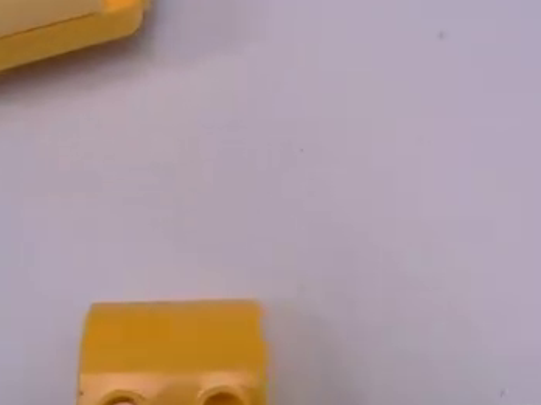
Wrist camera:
depth from camera for the spot at pixel [201, 263]
Use centimeters. Leave out the unit.
13.1
Give the 3D distance separating the spot at pixel [434, 349] and the spot at pixel [213, 374]. Use centimeters. Leave out the unit.
5.4
I'm wondering how far the spot at pixel [335, 368] is from the spot at pixel [201, 263]. Use centimeters. Leave out the unit.
3.6
how far between the spot at pixel [111, 267] and the spot at pixel [227, 224]
Use centimeters. Leave out the unit.
2.7
Of the spot at pixel [335, 368] and the spot at pixel [213, 374], which sits deeper in the scene?
spot at pixel [335, 368]
